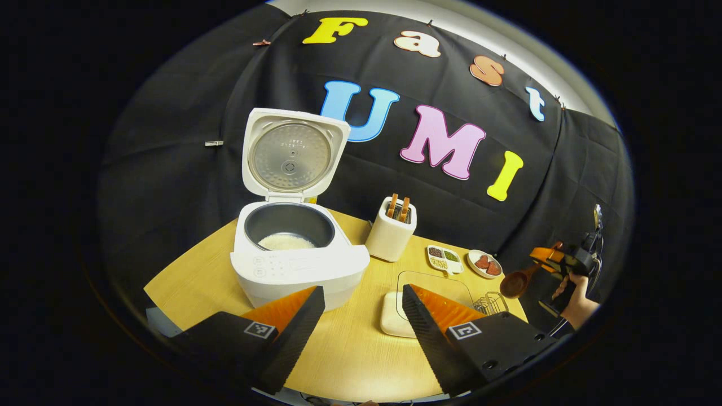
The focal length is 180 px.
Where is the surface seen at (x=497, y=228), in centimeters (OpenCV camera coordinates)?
(76.5, 14.0, 79.9)

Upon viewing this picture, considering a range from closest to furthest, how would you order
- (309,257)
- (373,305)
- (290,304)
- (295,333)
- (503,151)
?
(295,333), (290,304), (309,257), (373,305), (503,151)

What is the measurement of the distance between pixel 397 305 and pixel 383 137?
2.254 feet

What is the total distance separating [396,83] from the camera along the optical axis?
0.59 m

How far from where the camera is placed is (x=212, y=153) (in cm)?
63.9

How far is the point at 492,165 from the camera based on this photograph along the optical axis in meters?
0.67

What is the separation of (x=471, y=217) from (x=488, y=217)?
0.372ft

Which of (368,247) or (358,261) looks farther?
(368,247)

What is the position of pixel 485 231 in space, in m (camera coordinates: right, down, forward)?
(0.686, 0.155, 0.815)

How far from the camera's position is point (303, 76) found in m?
0.60

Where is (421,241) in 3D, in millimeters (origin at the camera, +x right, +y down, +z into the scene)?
(266, 172, 752)

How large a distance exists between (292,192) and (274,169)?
9.0 centimetres

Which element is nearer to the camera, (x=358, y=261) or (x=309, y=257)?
(x=309, y=257)

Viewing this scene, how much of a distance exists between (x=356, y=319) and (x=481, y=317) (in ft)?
1.14

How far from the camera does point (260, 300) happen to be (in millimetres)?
210

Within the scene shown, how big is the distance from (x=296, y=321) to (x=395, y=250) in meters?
0.48

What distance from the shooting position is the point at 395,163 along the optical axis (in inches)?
29.12

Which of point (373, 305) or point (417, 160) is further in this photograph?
point (417, 160)

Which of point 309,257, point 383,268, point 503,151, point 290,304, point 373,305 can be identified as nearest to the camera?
point 290,304

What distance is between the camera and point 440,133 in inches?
25.86

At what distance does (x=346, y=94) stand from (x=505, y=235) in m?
1.20

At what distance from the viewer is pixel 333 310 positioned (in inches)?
13.59

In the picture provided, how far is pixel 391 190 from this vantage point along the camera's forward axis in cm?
78.5
